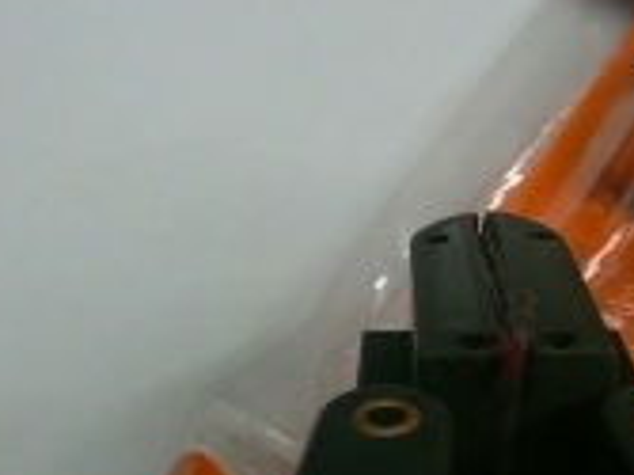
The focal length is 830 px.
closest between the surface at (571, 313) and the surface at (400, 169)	surface at (571, 313)
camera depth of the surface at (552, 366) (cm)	7.4
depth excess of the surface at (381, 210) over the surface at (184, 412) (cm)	2.2
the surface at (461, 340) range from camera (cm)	7.8
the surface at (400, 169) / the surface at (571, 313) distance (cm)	9.7
